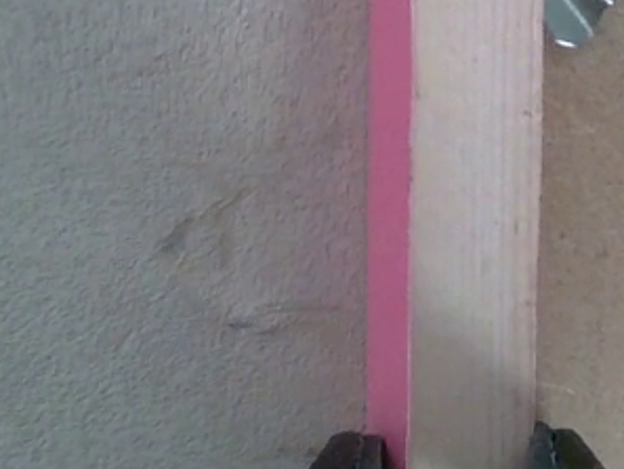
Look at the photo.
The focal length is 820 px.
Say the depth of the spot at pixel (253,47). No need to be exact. 10 centimetres
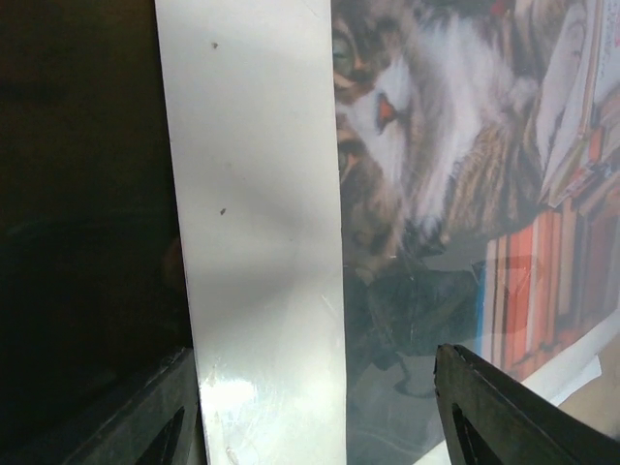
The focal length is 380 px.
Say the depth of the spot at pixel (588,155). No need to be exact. 24 centimetres
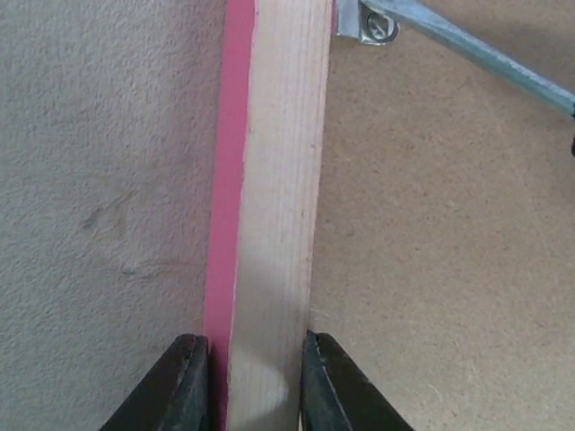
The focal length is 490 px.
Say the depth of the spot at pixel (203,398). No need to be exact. 8 centimetres
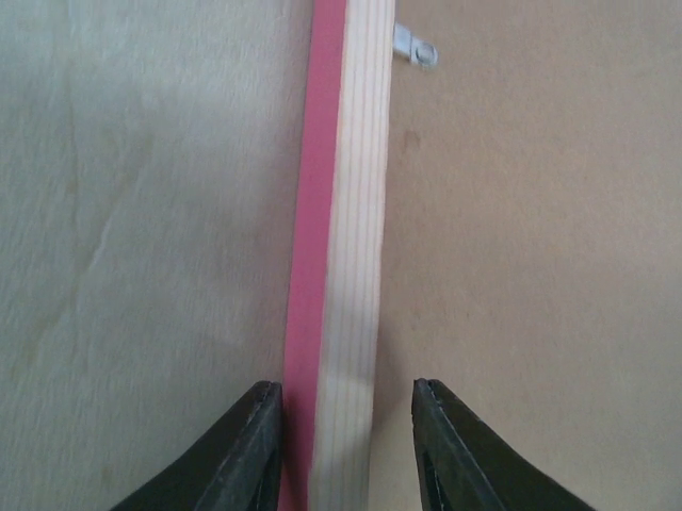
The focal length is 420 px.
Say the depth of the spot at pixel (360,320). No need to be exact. 9 centimetres
